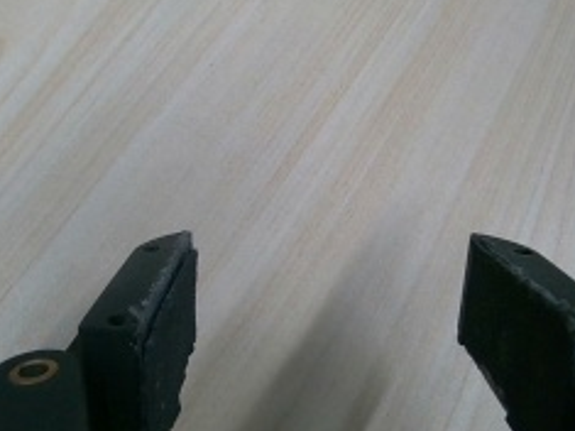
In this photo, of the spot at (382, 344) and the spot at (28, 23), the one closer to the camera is the spot at (382, 344).
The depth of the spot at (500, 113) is 161 millimetres.
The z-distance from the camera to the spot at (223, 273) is 133 millimetres.
